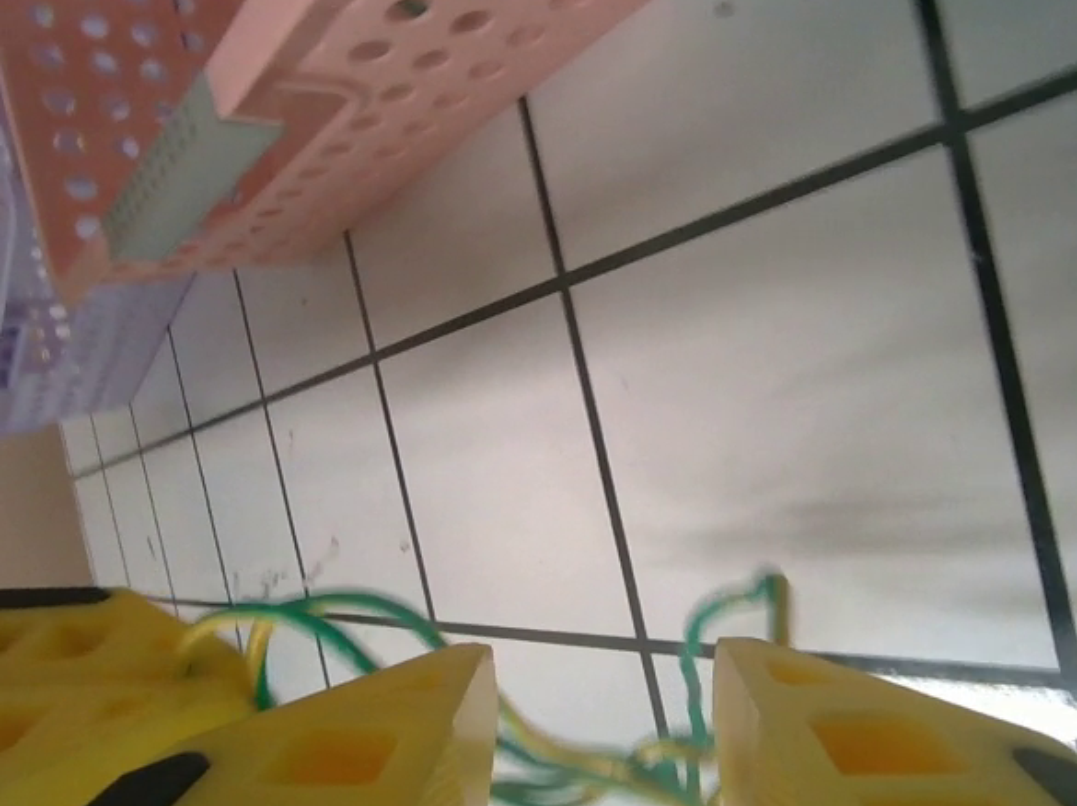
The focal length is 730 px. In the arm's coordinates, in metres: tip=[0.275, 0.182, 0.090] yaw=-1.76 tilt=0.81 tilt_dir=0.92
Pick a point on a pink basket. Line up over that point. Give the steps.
Pink basket: pixel (214, 113)
Where the gripper would land: (862, 534)
Error right in the image ≈ -0.088 m
Error up in the image ≈ 0.086 m
Image right, in the arm's axes = (cos(yaw), sin(yaw)) = (cos(-1.76), sin(-1.76)) = (-0.188, -0.982)
Image up, in the arm's axes = (-sin(yaw), cos(yaw)) = (0.982, -0.188)
Move = error right × image right + error up × image up = -0.088 × (-0.188, -0.982) + 0.086 × (0.982, -0.188) = (0.101, 0.070) m
New position = tip + move = (0.275, 0.182) + (0.101, 0.070) = (0.376, 0.252) m
Distance to move = √(0.101² + 0.070²) = 0.123 m
Lined up to begin with (within 0.02 m)? 0.123 ≥ 0.02, so no
